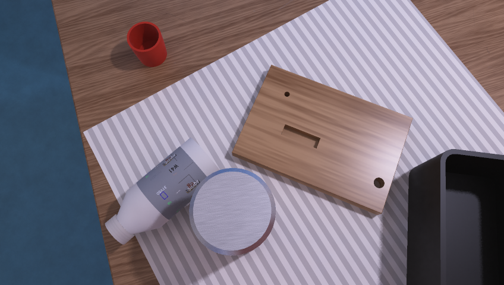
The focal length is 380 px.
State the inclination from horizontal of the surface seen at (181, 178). About 18 degrees
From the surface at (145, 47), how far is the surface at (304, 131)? About 22 cm
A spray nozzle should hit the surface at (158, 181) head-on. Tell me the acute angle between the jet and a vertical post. About 12 degrees
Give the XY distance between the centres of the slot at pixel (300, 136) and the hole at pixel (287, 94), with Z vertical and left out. About 5 cm
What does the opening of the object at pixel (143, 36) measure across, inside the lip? About 3 cm
